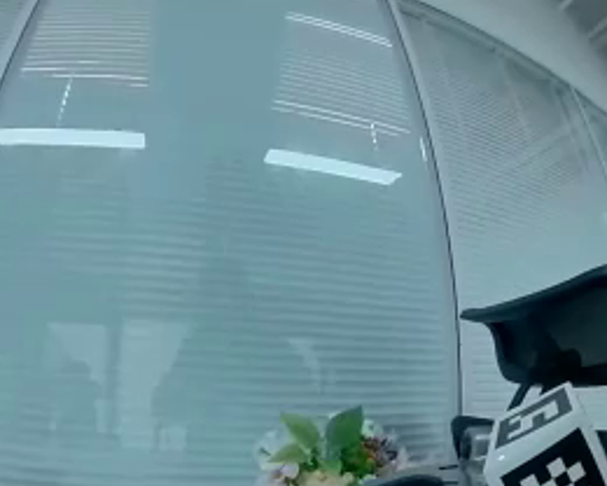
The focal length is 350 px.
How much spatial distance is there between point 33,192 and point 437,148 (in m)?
0.97

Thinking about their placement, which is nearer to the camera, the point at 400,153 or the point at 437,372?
the point at 437,372

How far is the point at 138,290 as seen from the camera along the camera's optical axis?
0.57 metres

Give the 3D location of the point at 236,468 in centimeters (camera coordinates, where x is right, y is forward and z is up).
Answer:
(-10.1, 52.4, -39.0)

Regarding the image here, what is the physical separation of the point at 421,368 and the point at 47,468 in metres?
0.75

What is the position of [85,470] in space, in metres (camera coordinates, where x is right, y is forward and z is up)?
(-0.352, 0.429, -0.378)

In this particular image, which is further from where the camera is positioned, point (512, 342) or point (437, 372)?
point (437, 372)

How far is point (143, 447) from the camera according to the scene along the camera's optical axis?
48.1cm

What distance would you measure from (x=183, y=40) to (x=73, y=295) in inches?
26.61

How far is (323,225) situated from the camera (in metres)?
0.75

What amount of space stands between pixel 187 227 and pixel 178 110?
11.05 inches

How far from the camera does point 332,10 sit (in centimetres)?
105.2

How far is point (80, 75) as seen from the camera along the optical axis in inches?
26.91

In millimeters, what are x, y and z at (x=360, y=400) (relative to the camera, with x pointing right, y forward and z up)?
(121, 648, -299)

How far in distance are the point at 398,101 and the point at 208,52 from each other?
509 mm

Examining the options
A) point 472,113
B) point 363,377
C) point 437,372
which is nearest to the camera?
point 363,377

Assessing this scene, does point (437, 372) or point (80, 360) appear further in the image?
point (437, 372)

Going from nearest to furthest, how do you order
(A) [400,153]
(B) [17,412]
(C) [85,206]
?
(B) [17,412], (C) [85,206], (A) [400,153]

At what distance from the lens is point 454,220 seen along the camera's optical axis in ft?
2.92

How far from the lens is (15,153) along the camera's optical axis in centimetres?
57.0

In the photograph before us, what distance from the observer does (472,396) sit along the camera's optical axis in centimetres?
73.8

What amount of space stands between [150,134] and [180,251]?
270 millimetres

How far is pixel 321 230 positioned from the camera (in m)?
0.74
